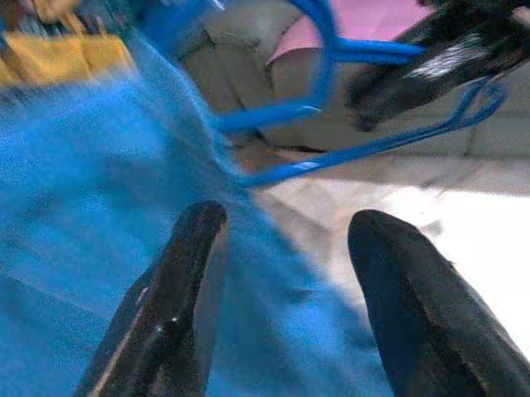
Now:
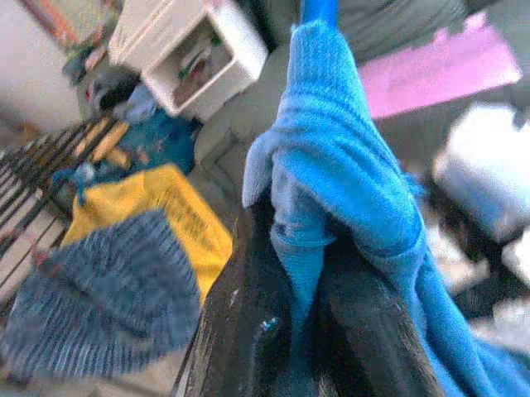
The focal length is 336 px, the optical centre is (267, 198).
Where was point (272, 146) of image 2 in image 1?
moved
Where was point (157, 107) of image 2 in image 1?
out of view
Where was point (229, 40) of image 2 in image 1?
out of view
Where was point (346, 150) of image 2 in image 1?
moved
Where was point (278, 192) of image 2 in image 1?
moved
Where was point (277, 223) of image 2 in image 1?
moved
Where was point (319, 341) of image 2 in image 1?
on the gripper
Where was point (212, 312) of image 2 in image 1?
on the gripper
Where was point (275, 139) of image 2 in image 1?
moved
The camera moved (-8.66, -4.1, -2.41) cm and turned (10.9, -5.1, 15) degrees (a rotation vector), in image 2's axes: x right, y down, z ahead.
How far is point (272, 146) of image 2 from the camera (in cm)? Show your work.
Match in image 1: it moved, so can't triangulate
Depth by eye ≈ 6.7 cm
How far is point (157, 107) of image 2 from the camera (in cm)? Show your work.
Match in image 1: out of view, so can't triangulate
Depth by eye ≈ 120.0 cm
